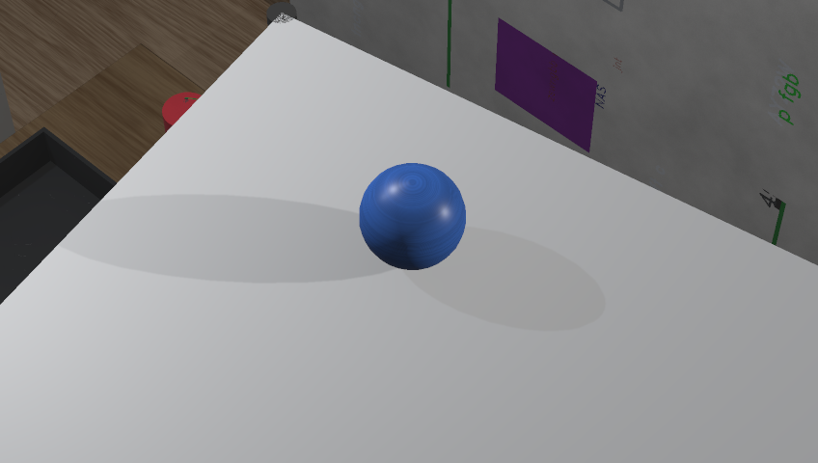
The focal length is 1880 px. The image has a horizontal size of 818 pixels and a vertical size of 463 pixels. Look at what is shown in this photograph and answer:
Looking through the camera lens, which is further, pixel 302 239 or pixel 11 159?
pixel 11 159

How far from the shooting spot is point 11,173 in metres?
1.420

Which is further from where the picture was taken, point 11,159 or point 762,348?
point 11,159

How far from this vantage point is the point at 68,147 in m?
1.413

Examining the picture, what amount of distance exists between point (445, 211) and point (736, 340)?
0.117 meters

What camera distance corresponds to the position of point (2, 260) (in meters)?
1.389

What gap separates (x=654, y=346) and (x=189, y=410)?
170 millimetres

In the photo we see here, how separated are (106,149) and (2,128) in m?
0.449

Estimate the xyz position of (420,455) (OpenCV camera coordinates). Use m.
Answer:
(0.004, 0.078, 0.658)

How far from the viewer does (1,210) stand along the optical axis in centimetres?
141.9

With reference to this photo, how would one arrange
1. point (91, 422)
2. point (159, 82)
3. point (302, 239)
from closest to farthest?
point (91, 422)
point (302, 239)
point (159, 82)

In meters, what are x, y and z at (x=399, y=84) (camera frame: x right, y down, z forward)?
(-0.004, -0.060, 0.767)

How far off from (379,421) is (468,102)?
156 millimetres

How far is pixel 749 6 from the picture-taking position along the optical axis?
1.250 m

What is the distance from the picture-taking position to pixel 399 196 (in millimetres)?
681

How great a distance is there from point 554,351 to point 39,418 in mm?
186

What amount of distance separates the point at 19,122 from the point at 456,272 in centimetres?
186.8

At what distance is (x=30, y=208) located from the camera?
1.420 meters

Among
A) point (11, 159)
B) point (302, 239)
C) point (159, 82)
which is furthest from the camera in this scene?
point (159, 82)

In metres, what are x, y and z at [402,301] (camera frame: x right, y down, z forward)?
(-0.002, 0.026, 0.699)

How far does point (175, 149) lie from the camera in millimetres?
746

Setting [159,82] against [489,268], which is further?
[159,82]

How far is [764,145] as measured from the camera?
1.327m
